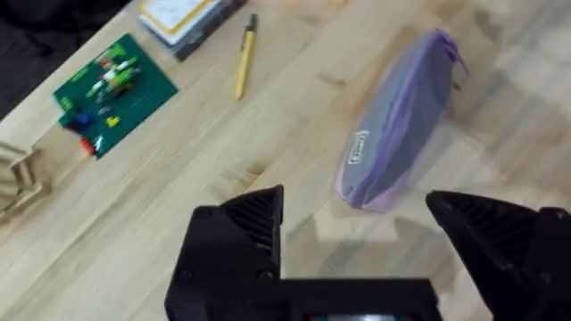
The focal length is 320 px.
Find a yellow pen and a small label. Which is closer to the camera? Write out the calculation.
Yellow pen: pixel (251, 30), depth ~ 49.7 cm
Small label: pixel (355, 155), depth ~ 36.9 cm
Depths: 36.9 < 49.7
Closer to the camera: small label
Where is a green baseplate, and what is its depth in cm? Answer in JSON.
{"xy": [136, 103], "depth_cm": 49.8}
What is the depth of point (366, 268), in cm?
38.3
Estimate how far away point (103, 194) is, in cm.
47.0
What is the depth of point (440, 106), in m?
0.380
